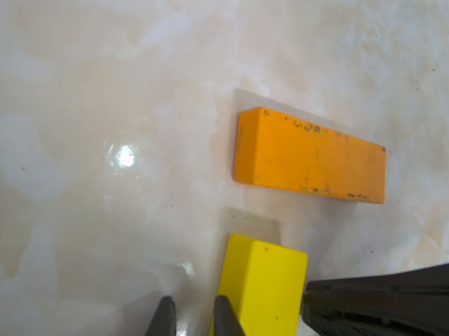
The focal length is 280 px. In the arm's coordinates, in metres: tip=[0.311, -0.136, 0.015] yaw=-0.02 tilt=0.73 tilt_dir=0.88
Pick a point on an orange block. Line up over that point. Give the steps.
Orange block: pixel (310, 156)
Where the gripper would land: (187, 305)
Gap right in the picture ≈ 0.050 m
Gap up in the picture ≈ 0.051 m
Picture right, in the arm's axes = (cos(yaw), sin(yaw)) = (cos(-0.02), sin(-0.02)) = (1.000, -0.020)
Picture up, in the arm's axes = (-sin(yaw), cos(yaw)) = (0.020, 1.000)
Move = gap right × picture right + gap up × picture up = 0.050 × (1.000, -0.020) + 0.051 × (0.020, 1.000) = (0.051, 0.050) m
New position = tip + move = (0.311, -0.136) + (0.051, 0.050) = (0.362, -0.086) m
Length of the move = √(0.051² + 0.050²) = 0.071 m
Already lined up (within 0.02 m)? 0.071 ≥ 0.02, so no
